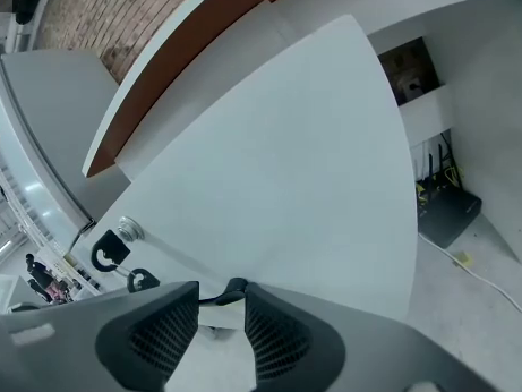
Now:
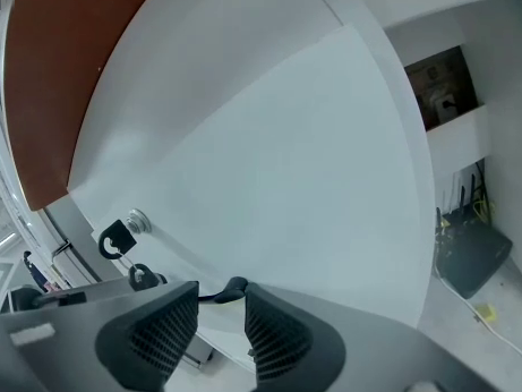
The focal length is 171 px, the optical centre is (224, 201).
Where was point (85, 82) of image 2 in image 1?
[169, 79]
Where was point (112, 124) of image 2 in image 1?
[184, 104]
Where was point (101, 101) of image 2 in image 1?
[176, 91]
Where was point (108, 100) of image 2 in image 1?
[182, 91]
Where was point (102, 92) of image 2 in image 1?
[178, 86]
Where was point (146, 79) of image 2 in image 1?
[213, 82]
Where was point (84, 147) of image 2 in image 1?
[151, 121]
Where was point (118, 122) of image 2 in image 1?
[189, 104]
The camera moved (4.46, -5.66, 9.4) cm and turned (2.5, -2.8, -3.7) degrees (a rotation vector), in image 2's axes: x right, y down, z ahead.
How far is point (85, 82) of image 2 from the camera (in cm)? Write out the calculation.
Same point in image 1: (169, 79)
Lens distortion: too large to triangulate
Estimated depth ≈ 7.9 cm
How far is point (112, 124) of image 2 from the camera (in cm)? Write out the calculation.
Same point in image 1: (184, 104)
Lens distortion: too large to triangulate
Estimated depth ≈ 9.8 cm
